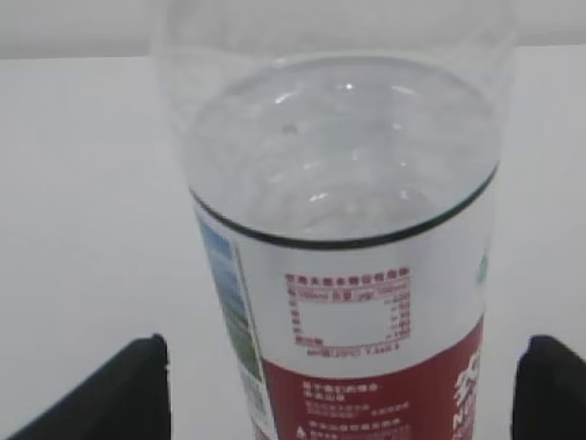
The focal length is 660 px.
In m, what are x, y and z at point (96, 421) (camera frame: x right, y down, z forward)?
(-0.025, 0.026, 0.089)

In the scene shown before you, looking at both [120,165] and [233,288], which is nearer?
[233,288]

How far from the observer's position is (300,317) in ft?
0.413

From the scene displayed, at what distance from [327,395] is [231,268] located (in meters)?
0.037

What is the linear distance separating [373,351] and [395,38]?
12.89 inches

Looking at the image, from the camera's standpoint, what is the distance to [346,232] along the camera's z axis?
4.48 inches

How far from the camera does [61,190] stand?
34.2 cm

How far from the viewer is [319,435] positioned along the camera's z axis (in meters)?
0.149

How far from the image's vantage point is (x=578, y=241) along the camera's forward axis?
27.6 centimetres

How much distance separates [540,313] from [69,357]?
18.0 centimetres

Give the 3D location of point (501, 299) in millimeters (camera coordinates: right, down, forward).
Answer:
(82, 31, 257)

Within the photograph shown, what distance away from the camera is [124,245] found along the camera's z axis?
0.306 m

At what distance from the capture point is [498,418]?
218 mm

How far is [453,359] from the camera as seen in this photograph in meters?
0.141

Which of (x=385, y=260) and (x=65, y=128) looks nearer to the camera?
(x=385, y=260)

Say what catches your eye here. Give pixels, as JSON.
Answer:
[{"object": "clear red-labelled plastic bottle", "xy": [346, 288]}]

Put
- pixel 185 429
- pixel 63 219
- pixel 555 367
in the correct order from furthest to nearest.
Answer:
pixel 63 219
pixel 185 429
pixel 555 367
